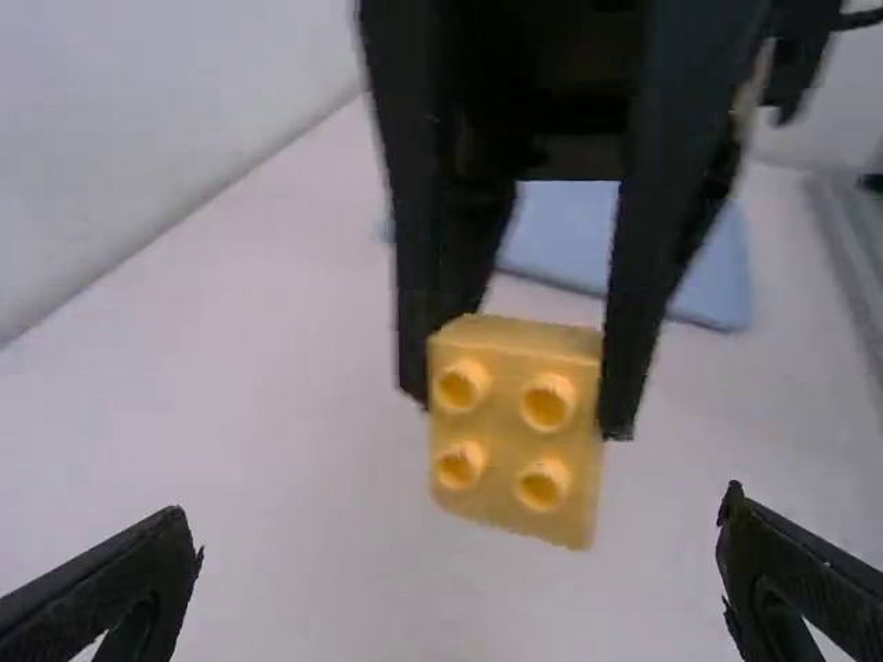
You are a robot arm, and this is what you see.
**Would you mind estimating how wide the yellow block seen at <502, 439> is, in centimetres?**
3.1

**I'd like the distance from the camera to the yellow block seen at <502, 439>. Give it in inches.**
3.7

